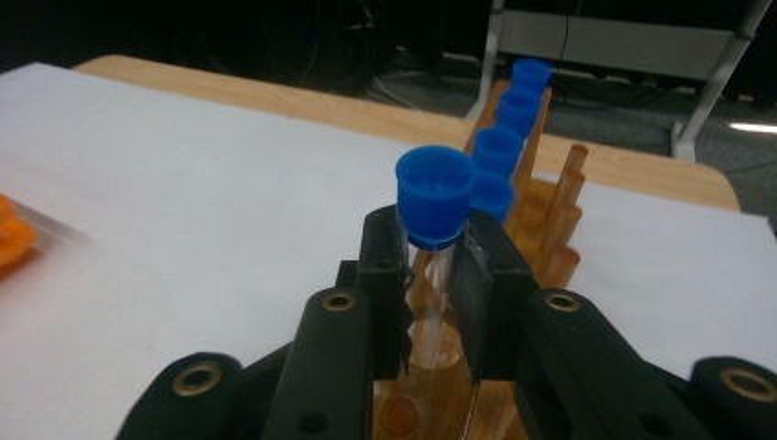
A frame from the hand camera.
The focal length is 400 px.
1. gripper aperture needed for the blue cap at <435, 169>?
1.3 cm
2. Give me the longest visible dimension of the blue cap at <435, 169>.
2.0 cm
